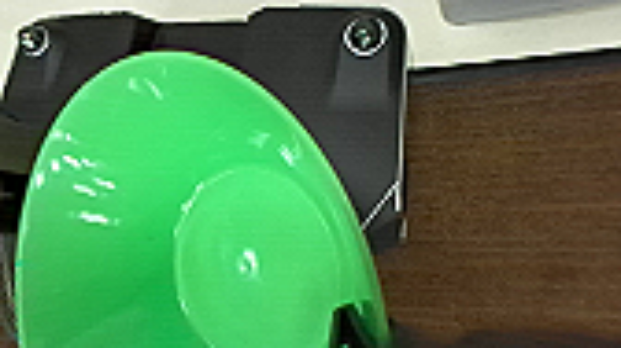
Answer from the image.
- Give me the direct distance from the bright green bowl near (190, 209) to the spot at (38, 316). Roughly is fine.
- roughly 0.09 m
- Is the bright green bowl near (190, 209) located more distant from the camera compared to the spot at (608, 327)?
- no
- From where this photo was taken, how far away is the spot at (205, 49)? Roughly is fine.
- Maybe 0.53 m.
- Range to the spot at (293, 98)? Roughly is fine.
- Its depth is about 0.44 m.
- depth from camera for the spot at (293, 238)
Roughly is fine.
- 0.16 m.
